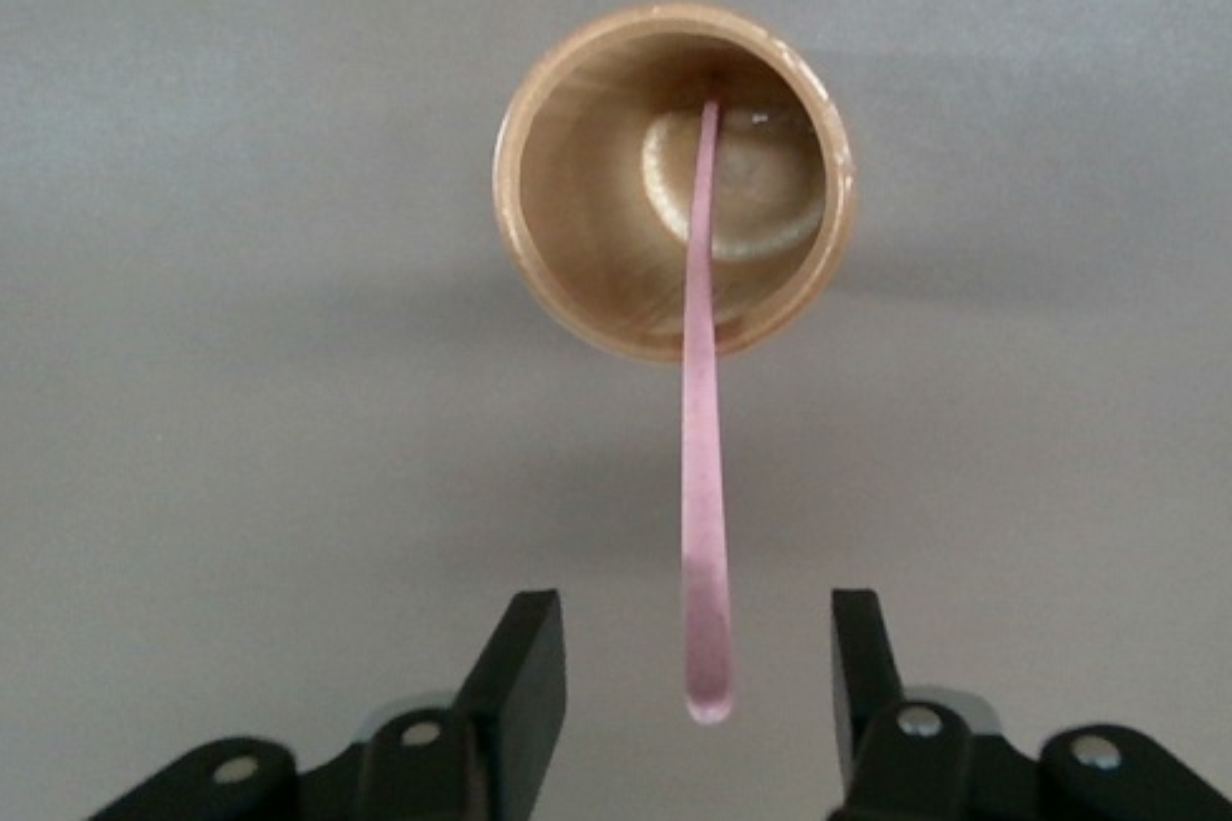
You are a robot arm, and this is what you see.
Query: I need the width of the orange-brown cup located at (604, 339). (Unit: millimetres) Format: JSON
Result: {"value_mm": 84}
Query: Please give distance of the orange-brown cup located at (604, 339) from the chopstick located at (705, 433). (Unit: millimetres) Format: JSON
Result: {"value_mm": 48}
